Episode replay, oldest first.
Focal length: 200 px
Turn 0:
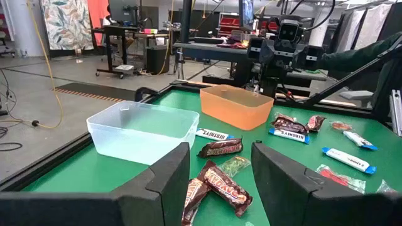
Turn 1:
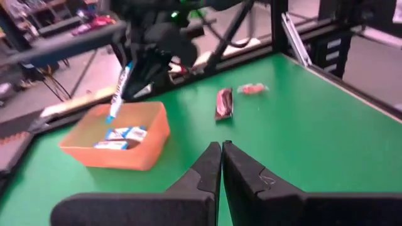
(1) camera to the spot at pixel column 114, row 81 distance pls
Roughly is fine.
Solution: Around 2.8 m.
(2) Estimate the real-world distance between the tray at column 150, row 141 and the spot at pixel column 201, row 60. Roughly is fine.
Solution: The distance is about 0.4 m.
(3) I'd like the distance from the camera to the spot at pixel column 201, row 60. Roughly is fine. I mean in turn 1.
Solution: 0.6 m or so.
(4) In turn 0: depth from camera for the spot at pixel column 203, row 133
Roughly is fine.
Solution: Depth: 0.5 m.
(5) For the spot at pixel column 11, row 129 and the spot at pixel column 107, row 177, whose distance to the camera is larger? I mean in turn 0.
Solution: The spot at pixel column 11, row 129 is the farther one.
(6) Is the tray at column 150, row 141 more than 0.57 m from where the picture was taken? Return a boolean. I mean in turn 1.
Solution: False
